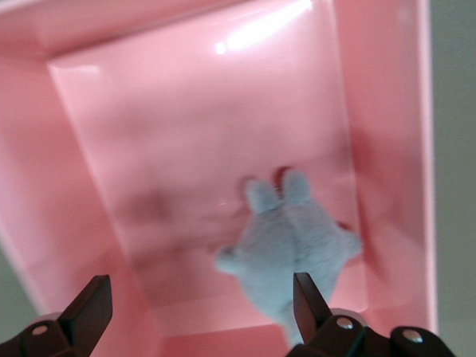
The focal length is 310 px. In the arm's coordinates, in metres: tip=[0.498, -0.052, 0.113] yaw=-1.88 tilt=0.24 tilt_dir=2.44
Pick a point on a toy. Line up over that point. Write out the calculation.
Toy: at (289, 249)
Where the gripper would land: (221, 192)
Error right in the image ≈ 0.054 m
Error up in the image ≈ -0.024 m
Image right, in the arm's axes = (cos(yaw), sin(yaw)) = (cos(-1.88), sin(-1.88)) = (-0.304, -0.953)
Image up, in the arm's axes = (-sin(yaw), cos(yaw)) = (0.953, -0.304)
Move = error right × image right + error up × image up = 0.054 × (-0.304, -0.953) + (-0.024) × (0.953, -0.304) = (-0.039, -0.044) m
New position = tip + move = (0.498, -0.052) + (-0.039, -0.044) = (0.459, -0.096) m
Distance to move = √((-0.039)² + (-0.044)²) = 0.059 m
Lined up before the move (within 0.02 m)? 0.059 ≥ 0.02, so no
